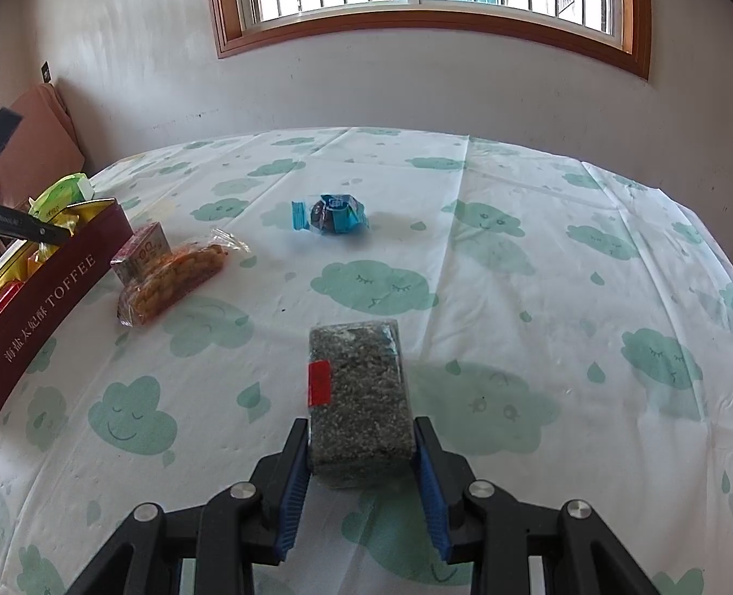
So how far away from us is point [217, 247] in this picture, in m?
0.210
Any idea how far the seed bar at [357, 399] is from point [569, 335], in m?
0.125
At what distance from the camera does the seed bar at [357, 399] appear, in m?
0.107
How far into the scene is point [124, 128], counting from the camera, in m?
1.373
